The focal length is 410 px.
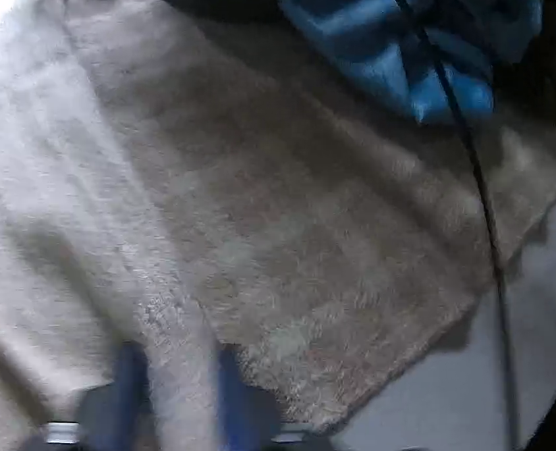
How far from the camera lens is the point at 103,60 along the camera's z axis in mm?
186

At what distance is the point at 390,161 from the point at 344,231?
0.057 m

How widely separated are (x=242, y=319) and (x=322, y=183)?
7.6 cm

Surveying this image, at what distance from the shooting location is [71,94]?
0.162m

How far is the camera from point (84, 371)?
10.2 cm

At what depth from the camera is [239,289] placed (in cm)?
15.0

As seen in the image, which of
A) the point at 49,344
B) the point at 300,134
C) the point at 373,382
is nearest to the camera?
the point at 49,344

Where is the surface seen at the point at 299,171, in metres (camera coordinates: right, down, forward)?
(0.010, -0.025, 0.187)

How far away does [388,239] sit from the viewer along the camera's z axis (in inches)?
7.18

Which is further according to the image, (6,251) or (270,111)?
(270,111)

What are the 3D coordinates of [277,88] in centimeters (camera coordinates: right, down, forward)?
(0.2, -7.5, 21.5)

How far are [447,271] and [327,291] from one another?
68mm

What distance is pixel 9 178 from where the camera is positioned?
0.129 m

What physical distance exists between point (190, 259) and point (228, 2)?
17.1 cm

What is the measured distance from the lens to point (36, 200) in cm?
12.5

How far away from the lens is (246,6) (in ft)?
0.754

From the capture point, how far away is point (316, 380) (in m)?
0.140

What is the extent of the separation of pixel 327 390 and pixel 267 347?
1.09 inches

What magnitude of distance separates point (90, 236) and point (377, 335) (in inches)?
4.52

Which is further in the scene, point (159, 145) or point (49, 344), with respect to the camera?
point (159, 145)

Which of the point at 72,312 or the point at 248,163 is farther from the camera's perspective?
the point at 248,163

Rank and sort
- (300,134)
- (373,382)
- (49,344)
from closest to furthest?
(49,344) → (373,382) → (300,134)

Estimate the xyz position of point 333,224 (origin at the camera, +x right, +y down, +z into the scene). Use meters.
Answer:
(0.025, 0.000, 0.178)
